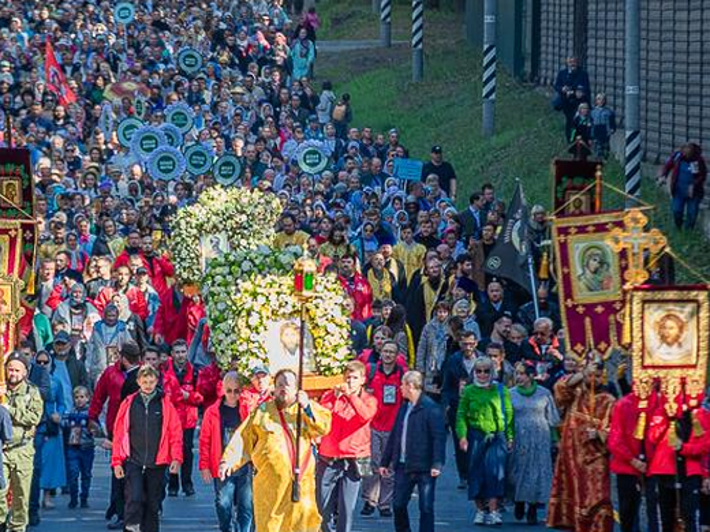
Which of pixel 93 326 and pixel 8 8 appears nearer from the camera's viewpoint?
pixel 93 326

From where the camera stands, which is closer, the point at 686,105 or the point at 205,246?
the point at 205,246

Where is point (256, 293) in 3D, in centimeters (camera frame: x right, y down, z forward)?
(-96, 27, 2233)

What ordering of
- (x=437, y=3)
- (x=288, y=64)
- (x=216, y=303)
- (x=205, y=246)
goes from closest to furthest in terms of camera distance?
1. (x=216, y=303)
2. (x=205, y=246)
3. (x=288, y=64)
4. (x=437, y=3)

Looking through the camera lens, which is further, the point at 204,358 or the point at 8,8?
the point at 8,8

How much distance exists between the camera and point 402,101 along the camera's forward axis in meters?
51.8

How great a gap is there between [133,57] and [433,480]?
92.5 ft

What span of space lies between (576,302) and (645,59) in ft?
53.4

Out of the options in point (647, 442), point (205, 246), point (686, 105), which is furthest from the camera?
point (686, 105)

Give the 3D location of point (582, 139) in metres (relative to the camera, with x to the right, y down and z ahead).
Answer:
(3.35, -1.86, 34.08)

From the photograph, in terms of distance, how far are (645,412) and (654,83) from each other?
18987mm

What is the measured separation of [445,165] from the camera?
3594 centimetres

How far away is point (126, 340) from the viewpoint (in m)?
24.7

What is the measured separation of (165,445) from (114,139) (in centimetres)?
2100

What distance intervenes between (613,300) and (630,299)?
10.7 feet

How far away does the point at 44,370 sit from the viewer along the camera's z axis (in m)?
23.0

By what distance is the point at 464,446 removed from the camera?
74.9ft

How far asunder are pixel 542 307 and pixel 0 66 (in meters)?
19.9

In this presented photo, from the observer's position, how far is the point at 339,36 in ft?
224

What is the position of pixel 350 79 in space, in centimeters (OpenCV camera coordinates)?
(-12, -459, 5673)

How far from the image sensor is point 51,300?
2736 cm

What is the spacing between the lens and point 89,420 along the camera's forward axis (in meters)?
22.8

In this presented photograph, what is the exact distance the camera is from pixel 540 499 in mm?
22684
